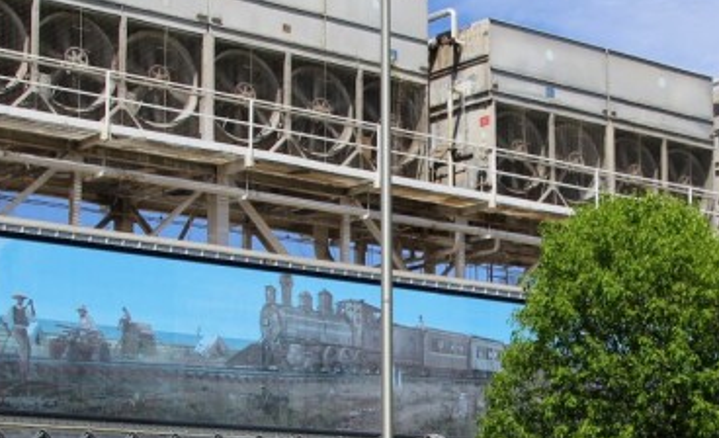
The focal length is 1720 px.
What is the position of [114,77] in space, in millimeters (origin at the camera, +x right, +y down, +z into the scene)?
(-4139, -2387, 29736)

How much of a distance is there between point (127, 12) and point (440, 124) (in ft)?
25.5

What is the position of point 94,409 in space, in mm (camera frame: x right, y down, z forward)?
(-3754, 2713, 24645)

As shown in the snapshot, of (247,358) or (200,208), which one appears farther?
(200,208)

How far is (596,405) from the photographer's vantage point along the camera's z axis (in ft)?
63.8

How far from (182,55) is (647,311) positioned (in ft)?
45.3

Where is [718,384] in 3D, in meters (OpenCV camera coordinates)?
(4.04, 1.85, 19.08)

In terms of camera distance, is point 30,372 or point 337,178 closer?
point 30,372

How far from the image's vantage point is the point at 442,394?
91.2 ft

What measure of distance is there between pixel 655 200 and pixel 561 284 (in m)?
1.83

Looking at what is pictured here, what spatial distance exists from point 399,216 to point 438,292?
595 cm

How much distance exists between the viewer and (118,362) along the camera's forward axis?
24991mm

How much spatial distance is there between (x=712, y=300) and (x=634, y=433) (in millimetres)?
1779

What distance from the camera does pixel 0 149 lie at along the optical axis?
2947 cm

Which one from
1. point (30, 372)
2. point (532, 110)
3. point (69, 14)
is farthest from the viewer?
point (532, 110)

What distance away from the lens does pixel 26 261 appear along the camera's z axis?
2426cm

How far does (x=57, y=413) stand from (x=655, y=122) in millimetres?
17800

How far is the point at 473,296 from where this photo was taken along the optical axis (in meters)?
28.5

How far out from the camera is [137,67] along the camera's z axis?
3064 cm

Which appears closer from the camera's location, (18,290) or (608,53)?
(18,290)

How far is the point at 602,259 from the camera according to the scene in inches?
792

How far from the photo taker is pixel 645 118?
37.5m

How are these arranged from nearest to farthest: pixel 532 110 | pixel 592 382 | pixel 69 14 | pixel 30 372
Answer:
pixel 592 382, pixel 30 372, pixel 69 14, pixel 532 110
